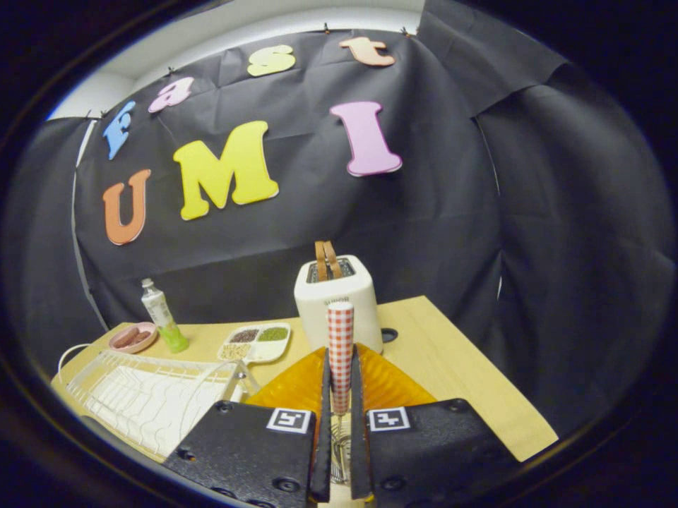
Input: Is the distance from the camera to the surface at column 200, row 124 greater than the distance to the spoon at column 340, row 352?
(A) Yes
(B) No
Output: A
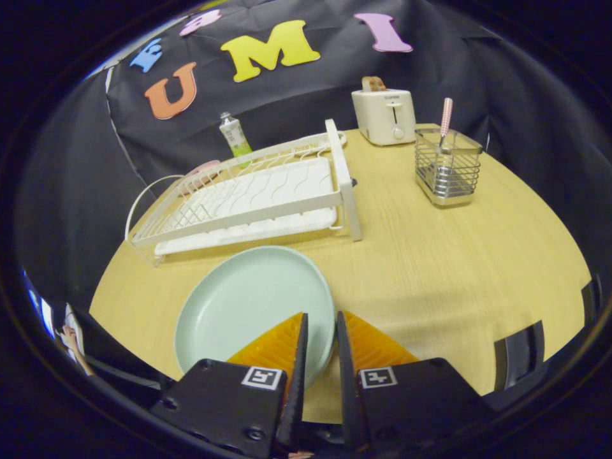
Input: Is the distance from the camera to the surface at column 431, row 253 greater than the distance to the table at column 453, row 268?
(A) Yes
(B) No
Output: A
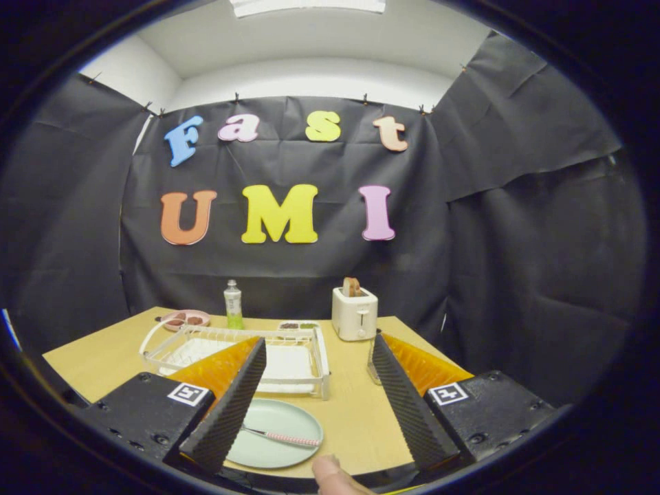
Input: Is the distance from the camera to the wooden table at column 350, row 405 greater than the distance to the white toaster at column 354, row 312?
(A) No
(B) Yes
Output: A
